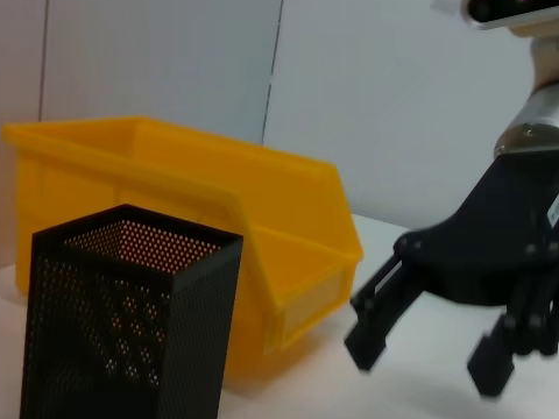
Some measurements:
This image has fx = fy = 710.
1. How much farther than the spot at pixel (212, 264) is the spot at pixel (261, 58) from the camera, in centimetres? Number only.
53.0
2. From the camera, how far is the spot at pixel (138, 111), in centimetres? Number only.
65.1
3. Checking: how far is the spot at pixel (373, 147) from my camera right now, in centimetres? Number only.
86.1
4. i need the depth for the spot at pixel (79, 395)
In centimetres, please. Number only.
31.8
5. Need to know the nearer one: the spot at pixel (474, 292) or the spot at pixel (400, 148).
spot at pixel (474, 292)
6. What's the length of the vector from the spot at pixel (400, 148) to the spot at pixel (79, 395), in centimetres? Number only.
60.1
